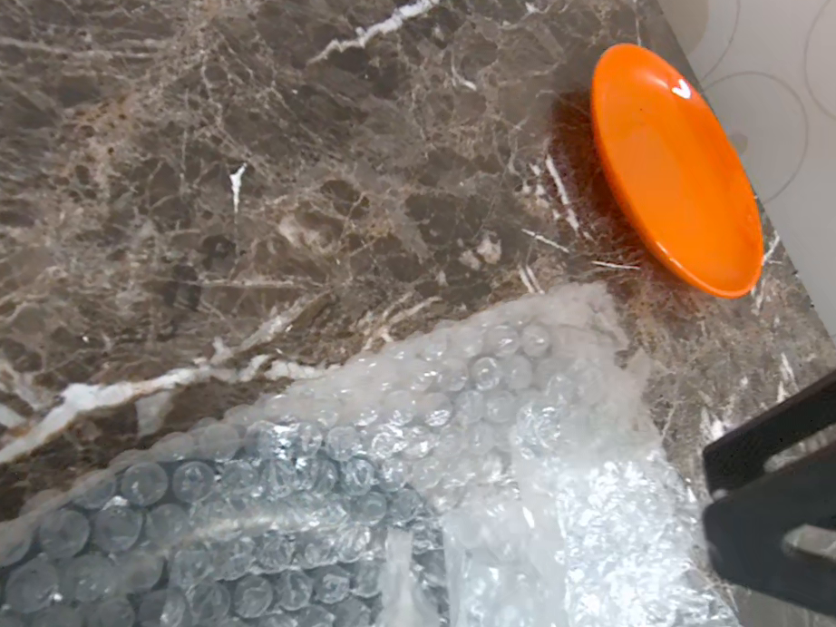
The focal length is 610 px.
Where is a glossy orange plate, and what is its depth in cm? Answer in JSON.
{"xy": [675, 170], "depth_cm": 36.5}
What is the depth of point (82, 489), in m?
0.142
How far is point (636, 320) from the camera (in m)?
0.309
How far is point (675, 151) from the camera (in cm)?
36.9
